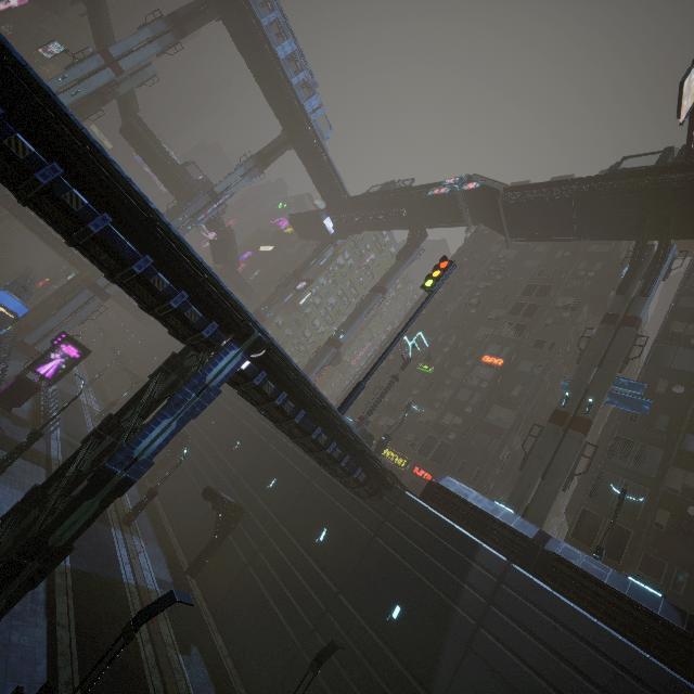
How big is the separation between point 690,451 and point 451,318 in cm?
2323

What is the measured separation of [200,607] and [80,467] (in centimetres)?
1375

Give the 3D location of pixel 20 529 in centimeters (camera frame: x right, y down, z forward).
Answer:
(-1070, 598, 1136)

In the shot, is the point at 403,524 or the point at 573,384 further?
the point at 573,384

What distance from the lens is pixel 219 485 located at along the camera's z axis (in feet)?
87.6

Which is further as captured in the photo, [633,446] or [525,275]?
[525,275]

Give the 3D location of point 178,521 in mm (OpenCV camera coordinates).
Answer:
(-12908, 13323, 26562)

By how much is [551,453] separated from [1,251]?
102598 mm

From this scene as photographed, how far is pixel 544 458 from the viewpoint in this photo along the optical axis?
69.2 feet

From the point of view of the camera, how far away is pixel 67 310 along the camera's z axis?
124ft

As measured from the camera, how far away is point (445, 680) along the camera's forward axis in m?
13.6

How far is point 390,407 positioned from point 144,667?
26.5m

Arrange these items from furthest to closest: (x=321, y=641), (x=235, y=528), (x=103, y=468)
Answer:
(x=235, y=528) → (x=321, y=641) → (x=103, y=468)

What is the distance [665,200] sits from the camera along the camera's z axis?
950 inches

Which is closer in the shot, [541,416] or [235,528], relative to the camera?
[235,528]

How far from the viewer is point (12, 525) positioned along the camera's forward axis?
1097 cm

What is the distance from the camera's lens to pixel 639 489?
73.3ft

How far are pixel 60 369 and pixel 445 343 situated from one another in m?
34.7

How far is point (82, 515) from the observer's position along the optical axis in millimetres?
10164

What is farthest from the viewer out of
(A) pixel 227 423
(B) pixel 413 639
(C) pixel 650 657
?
(A) pixel 227 423

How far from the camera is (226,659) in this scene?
1753 centimetres

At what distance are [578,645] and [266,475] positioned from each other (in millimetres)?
19249

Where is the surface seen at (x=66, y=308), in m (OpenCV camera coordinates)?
(-30.49, -4.19, 37.75)
